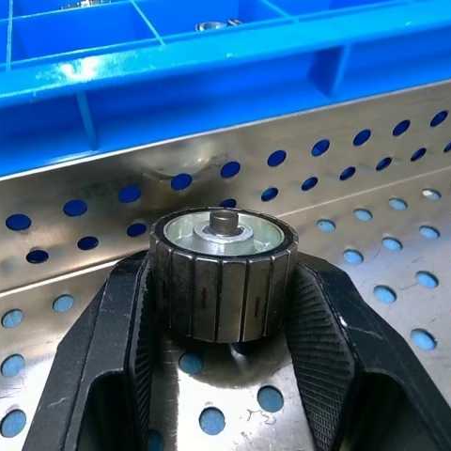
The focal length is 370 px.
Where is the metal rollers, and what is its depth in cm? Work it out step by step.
Location: (223, 273)
Endpoints: (153, 270), (287, 281)
Apparent size = √((287 − 153)² + (281 − 270)²) = 134 px
Physical size ≈ 3.0 cm
Depth = focal length × physical size / apparent size = 370 × 3.0 / 134 = 8.3 cm
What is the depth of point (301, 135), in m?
0.105
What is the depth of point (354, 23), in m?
0.091
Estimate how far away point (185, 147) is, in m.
0.095
